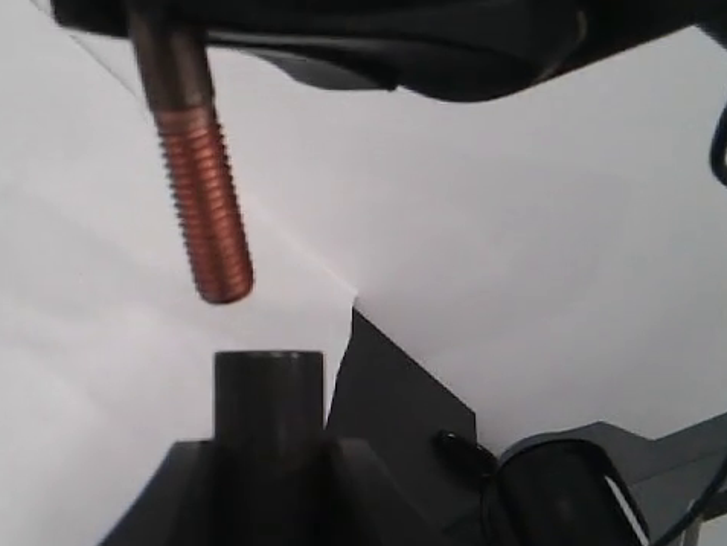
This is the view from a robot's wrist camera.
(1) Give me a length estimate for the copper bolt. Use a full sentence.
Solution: Measured along its longest side, the copper bolt is about 44mm.
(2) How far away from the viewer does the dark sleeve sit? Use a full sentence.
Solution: By my estimate, the dark sleeve is 113mm from the camera.
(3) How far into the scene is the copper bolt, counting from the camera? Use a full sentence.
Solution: Along the camera's viewing axis, the copper bolt is 118mm out.
